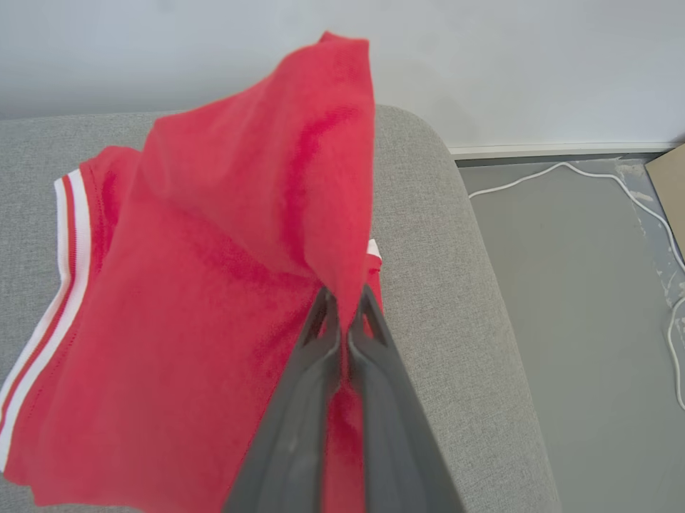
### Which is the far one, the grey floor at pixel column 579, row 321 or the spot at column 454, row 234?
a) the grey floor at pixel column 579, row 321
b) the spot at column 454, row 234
a

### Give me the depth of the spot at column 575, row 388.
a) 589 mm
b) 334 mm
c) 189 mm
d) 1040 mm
a

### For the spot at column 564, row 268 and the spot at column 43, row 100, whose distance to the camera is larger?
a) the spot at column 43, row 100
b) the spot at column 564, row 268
b

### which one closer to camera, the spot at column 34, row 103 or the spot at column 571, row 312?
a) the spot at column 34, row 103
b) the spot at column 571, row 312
a

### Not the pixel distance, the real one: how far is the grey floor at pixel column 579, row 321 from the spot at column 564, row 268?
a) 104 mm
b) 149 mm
a

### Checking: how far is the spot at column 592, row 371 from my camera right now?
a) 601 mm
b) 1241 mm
a

